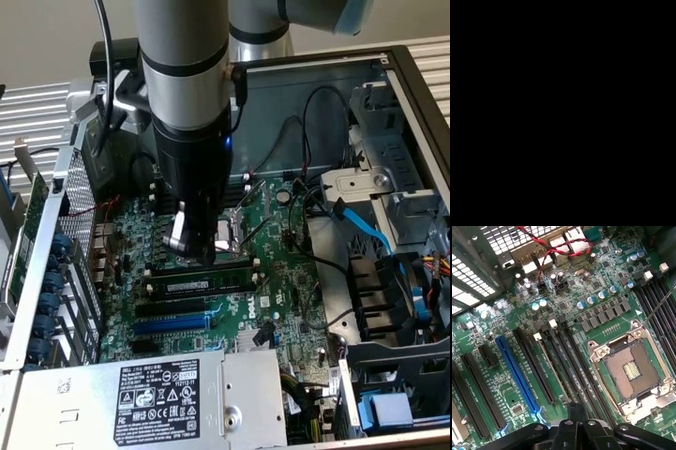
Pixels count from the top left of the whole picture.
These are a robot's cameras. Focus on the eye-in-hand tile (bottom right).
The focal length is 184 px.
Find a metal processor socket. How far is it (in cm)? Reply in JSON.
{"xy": [632, 374], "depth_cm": 21.0}
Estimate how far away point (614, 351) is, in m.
0.206
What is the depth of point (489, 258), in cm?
16.5
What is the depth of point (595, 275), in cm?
21.1
